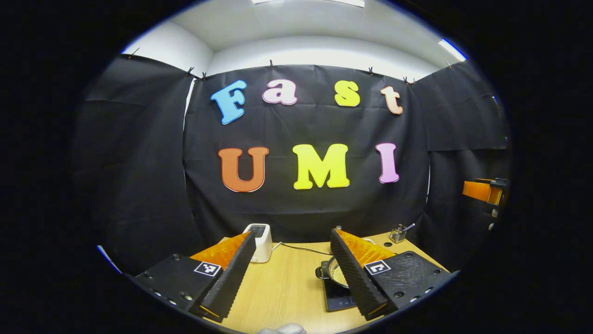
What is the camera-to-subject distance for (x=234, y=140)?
658 mm

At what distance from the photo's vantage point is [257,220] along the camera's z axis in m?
0.680

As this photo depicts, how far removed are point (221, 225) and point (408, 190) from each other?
110.7 centimetres

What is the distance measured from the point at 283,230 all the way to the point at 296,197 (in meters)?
0.208

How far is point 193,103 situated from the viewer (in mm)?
621

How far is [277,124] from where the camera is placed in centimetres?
66.0

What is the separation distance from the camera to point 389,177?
27.07 inches

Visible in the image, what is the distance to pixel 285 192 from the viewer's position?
68.0 centimetres

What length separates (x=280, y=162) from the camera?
26.55 inches

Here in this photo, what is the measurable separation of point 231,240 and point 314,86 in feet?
2.584

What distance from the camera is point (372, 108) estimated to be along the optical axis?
664 millimetres

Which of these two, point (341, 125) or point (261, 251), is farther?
point (341, 125)

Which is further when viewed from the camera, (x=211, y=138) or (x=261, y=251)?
(x=211, y=138)

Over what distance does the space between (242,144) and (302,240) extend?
62.6 centimetres

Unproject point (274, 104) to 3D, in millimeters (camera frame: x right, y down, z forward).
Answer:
(-102, -357, 649)

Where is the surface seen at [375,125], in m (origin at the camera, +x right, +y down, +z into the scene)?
(0.413, -0.263, 0.667)

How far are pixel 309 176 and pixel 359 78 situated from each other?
0.703m

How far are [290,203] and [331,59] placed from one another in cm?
99.7

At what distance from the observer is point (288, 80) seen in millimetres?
642

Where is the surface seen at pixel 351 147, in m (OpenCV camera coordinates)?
(0.271, -0.124, 0.677)

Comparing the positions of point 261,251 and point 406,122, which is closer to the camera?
point 261,251
